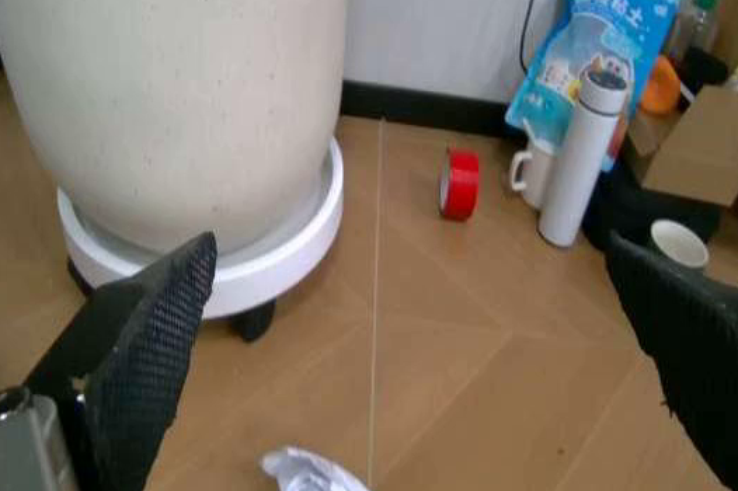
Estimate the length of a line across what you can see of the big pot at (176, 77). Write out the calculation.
True size ≈ 34.4 cm
Edge pixels: (7, 77), (341, 77)
Apparent size = 341 - 7 = 334 px
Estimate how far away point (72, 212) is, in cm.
56.9
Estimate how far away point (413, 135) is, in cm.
95.7
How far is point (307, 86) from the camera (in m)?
0.486
